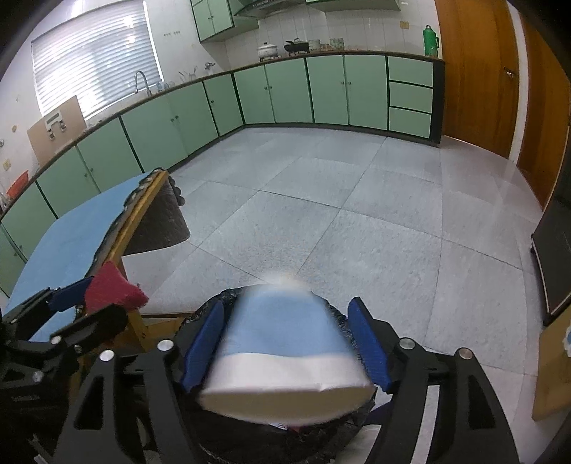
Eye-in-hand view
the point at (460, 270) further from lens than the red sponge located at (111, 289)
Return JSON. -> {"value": true}
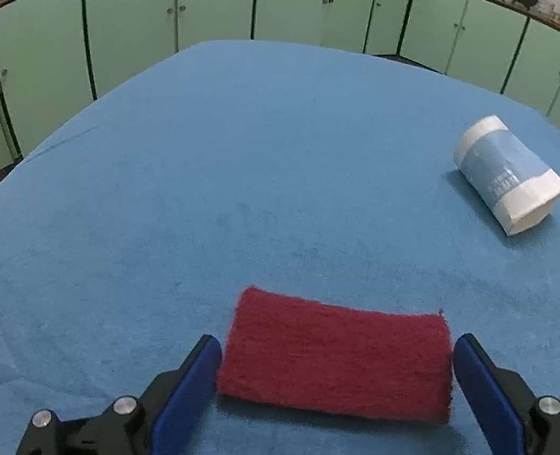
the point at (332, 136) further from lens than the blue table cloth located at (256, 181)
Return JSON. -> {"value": true}
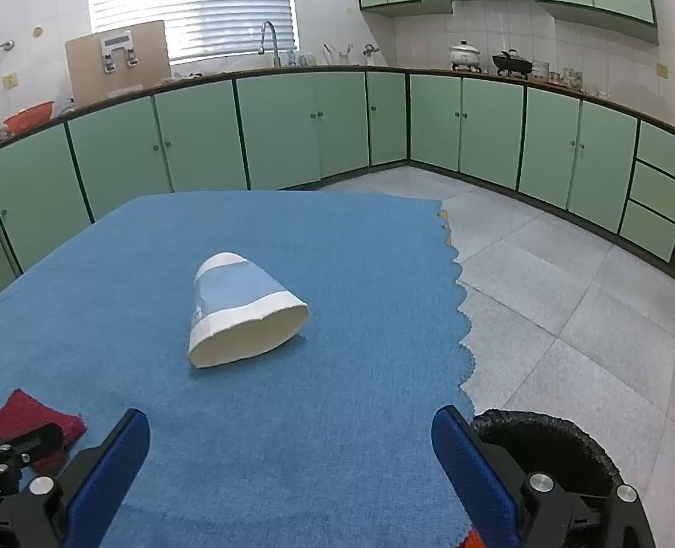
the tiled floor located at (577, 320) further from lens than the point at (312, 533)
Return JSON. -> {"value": true}
